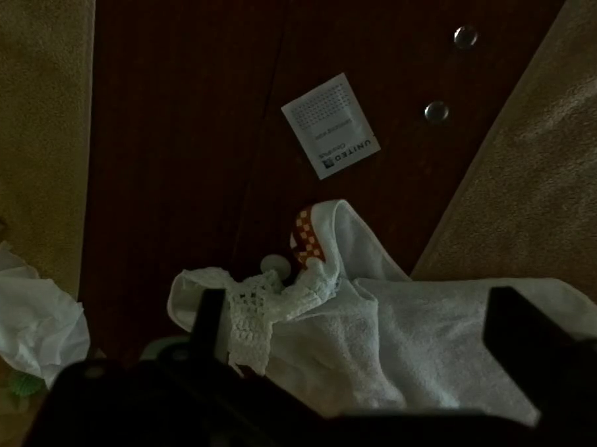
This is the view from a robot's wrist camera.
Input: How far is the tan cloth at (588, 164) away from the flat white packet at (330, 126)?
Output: 9.4 in
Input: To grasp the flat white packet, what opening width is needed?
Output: 2.5 in
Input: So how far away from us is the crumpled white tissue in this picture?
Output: 20.7 in
